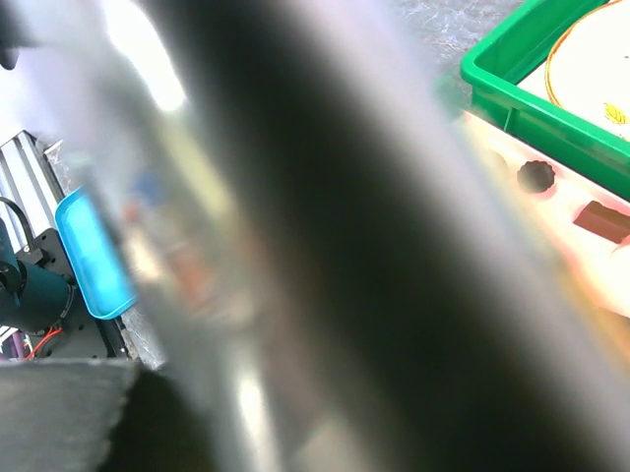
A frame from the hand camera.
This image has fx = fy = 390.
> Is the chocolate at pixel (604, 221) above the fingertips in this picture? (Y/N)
Y.
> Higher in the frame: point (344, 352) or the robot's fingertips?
The robot's fingertips are higher in the frame.
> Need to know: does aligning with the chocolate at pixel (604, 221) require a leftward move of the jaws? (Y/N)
N
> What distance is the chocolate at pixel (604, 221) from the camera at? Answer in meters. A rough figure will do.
0.30 m, roughly.
